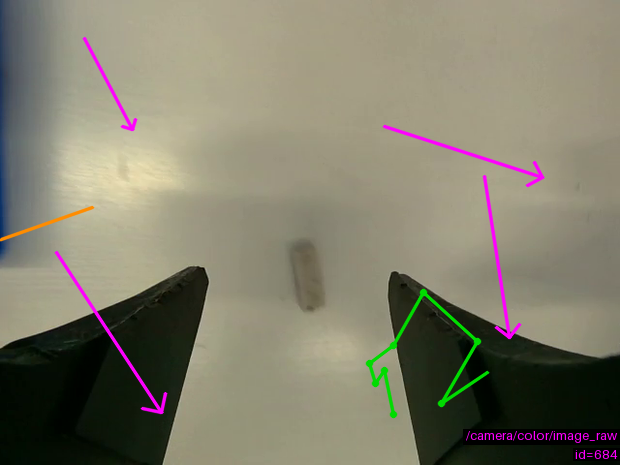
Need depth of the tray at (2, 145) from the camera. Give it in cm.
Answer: Approx. 25.6 centimetres
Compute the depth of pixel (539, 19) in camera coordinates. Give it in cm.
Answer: Approx. 35.7 centimetres
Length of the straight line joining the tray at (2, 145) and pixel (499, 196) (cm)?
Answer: Approx. 41.3 centimetres
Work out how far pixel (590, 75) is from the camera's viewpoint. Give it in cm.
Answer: Approx. 38.2 centimetres
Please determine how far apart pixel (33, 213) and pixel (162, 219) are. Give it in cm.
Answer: Approx. 8.6 centimetres
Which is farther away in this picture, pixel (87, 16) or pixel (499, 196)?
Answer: Pixel (499, 196)
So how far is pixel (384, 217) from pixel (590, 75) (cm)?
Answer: Approx. 26.6 centimetres
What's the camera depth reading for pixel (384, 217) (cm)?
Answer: Approx. 34.2 centimetres
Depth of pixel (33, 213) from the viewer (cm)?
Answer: Approx. 26.7 centimetres
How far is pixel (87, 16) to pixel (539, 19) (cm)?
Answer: Approx. 38.7 centimetres
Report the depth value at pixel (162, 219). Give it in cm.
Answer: Approx. 29.1 centimetres
